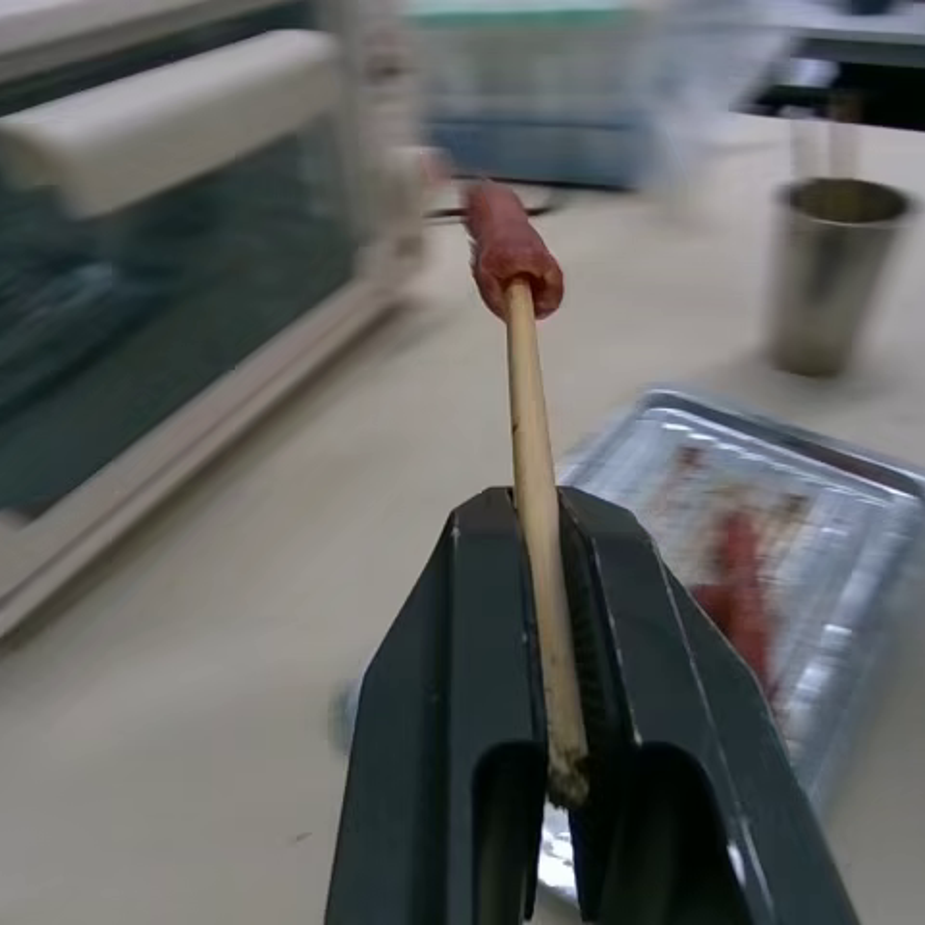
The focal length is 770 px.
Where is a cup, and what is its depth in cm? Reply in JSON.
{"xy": [839, 226], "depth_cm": 33.9}
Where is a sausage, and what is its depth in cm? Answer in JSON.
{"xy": [509, 251], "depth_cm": 13.9}
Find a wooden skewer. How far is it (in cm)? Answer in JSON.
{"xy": [565, 713], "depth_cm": 6.8}
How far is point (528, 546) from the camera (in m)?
0.085
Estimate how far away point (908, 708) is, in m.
0.231
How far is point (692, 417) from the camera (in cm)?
35.7
